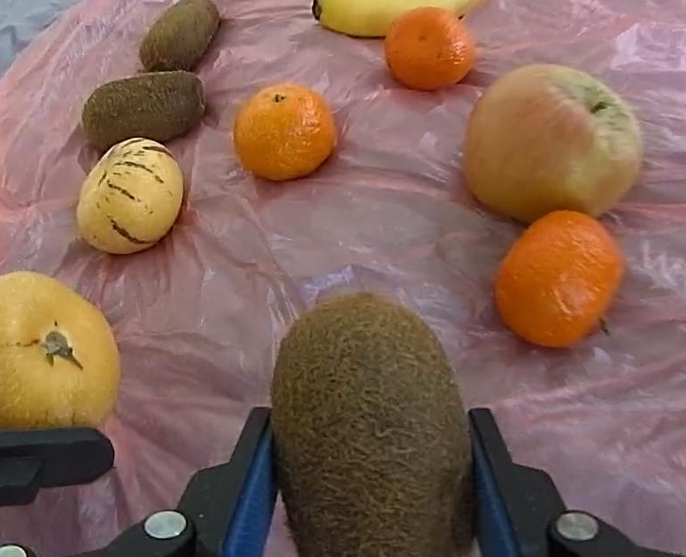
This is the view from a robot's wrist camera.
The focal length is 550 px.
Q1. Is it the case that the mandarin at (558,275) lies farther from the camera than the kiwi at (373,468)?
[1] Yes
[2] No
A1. [1]

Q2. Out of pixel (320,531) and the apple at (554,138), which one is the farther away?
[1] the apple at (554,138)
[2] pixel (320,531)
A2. [1]

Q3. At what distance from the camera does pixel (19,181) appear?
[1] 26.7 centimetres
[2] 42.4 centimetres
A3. [1]

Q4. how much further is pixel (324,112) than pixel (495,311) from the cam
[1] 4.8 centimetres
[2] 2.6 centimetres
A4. [1]

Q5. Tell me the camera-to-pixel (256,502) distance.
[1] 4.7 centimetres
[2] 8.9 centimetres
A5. [2]

